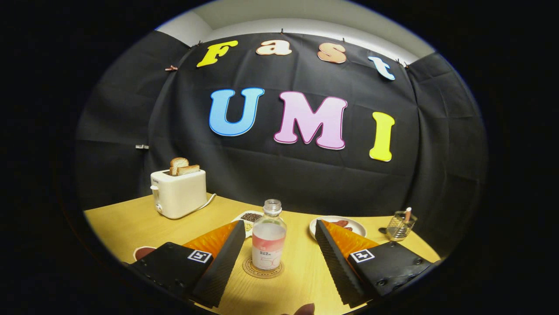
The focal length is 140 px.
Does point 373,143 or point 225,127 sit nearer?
point 373,143

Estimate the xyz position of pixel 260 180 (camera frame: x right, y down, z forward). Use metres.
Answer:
(-0.115, 0.099, 0.700)

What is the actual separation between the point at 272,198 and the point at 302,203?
5.95 inches

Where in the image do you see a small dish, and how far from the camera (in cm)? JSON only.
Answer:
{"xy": [250, 218], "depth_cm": 40.4}

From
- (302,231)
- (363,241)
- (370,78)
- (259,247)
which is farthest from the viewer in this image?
(370,78)

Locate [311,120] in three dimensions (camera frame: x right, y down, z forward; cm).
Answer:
(13.4, -23.2, 64.0)

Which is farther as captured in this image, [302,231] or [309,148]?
[309,148]

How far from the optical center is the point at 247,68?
0.668 m

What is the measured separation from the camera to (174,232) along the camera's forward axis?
0.279 meters

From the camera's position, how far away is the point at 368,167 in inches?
24.23

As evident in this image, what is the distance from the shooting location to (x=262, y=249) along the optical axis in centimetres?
18.1

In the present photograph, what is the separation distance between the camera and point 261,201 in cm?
70.8

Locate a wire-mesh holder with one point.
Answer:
(400,225)

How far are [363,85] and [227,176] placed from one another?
955 mm

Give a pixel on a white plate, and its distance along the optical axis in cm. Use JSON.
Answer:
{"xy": [358, 225], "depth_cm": 41.3}

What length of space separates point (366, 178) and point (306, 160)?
322 millimetres

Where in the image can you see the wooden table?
(131, 223)

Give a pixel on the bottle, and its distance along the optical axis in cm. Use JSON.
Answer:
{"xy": [268, 238], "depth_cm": 17.5}

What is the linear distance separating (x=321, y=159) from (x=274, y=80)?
53.5 centimetres

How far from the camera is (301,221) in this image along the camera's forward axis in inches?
17.09

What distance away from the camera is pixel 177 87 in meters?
0.758

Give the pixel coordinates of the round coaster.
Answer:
(263, 274)

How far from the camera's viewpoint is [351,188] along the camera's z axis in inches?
25.05
